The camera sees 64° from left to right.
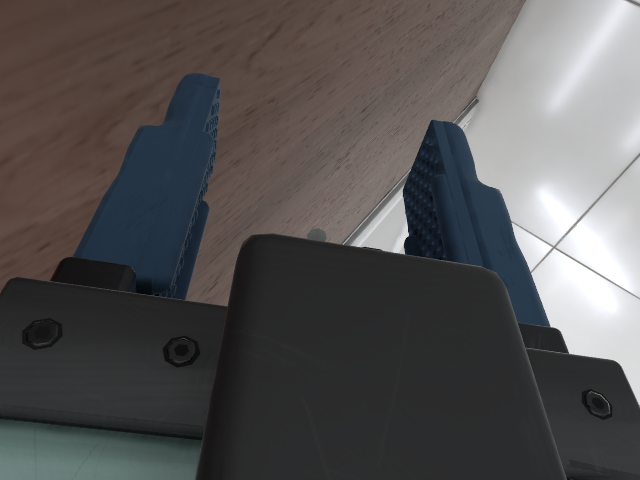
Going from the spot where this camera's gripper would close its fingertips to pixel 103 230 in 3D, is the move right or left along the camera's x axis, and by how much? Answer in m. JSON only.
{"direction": "left", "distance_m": 0.039}

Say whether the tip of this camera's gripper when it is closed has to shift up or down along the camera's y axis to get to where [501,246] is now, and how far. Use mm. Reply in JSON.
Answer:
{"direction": "down", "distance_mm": 32}

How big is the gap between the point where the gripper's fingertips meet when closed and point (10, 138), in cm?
12.9

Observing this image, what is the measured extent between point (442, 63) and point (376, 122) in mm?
200

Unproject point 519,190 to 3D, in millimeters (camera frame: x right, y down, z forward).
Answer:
(530, -131, 1354)

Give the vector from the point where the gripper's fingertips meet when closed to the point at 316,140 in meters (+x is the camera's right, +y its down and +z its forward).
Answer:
(-0.003, -0.065, 0.334)

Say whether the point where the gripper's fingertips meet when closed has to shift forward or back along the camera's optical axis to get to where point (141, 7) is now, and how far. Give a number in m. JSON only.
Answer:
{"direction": "forward", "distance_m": 0.062}

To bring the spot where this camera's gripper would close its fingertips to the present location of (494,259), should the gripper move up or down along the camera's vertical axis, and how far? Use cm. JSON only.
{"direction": "down", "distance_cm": 3.5}

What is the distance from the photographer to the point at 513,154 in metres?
1.30

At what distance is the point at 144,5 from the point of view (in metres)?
0.22

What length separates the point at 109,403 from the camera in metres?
0.06

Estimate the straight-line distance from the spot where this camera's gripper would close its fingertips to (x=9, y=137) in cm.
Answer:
12.9

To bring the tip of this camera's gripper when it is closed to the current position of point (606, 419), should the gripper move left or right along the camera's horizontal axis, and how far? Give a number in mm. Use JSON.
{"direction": "right", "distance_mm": 42}

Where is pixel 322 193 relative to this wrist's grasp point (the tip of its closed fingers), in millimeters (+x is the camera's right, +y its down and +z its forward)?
(3, -25, 454)

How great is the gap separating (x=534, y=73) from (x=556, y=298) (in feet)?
2.22

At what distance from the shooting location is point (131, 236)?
9.3 centimetres

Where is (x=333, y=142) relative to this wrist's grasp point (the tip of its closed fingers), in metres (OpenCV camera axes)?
(0.014, -0.071, 0.380)

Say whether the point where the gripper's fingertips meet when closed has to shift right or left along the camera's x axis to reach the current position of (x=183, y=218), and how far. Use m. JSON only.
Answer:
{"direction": "left", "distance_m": 0.027}

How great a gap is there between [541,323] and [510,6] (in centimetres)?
102.1

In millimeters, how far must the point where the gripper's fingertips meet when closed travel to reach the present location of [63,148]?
133
